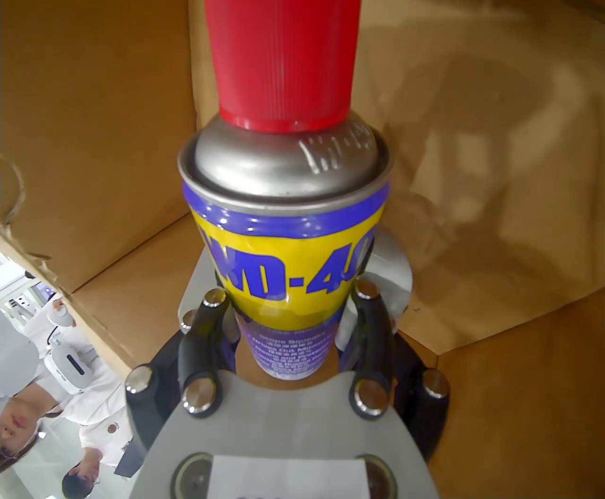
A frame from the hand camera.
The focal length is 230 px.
In this picture, how far from the camera is the can at column 283, row 227? 5.7 cm
In this picture, how far from the camera is the spot at column 483, row 424? 12.3 cm
In this picture, how far from the camera is the spot at column 183, row 245? 22.6 cm
In this picture, how far from the camera is the spot at column 371, row 119? 11.9 cm
In this picture, how far from the camera is the spot at column 397, row 14? 8.7 cm
In this picture, how far from the camera is the spot at column 469, row 22? 7.7 cm
Of the spot at column 373, row 356 and the spot at column 434, row 338, which has the smaller depth? the spot at column 373, row 356
